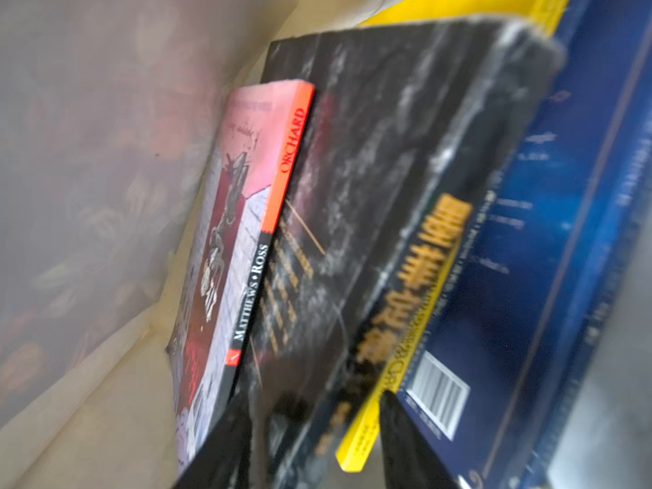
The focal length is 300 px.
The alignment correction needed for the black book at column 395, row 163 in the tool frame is 1.9 centimetres right and 7.3 centimetres up.
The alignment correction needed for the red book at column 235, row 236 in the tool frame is 3.0 centimetres left and 3.2 centimetres up.
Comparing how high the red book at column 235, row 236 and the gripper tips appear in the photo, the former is higher.
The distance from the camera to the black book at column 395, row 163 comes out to 6.3 centimetres.
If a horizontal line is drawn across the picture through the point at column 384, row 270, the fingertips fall below it.
